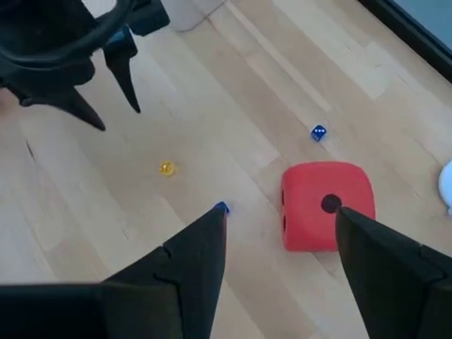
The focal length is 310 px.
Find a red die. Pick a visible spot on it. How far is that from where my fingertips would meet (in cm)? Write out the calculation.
Where the fingertips would meet: at (286, 220), depth ≈ 10.9 cm
Red die: at (324, 186), depth ≈ 27.7 cm
Ahead = object depth − fingertip depth = 27.7 − 10.9 = 16.8 cm
Right of the fingertips ≈ 5.1 cm
Down from the fingertips ≈ -0.1 cm
Straight-line distance = √(ahead² + right² + down²) = √(16.8² + 5.1² + (-0.1)²) = 17.6 cm
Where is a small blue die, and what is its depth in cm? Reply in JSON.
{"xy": [319, 131], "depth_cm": 36.9}
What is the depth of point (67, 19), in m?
0.189
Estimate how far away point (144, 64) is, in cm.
40.9
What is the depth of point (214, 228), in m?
0.086
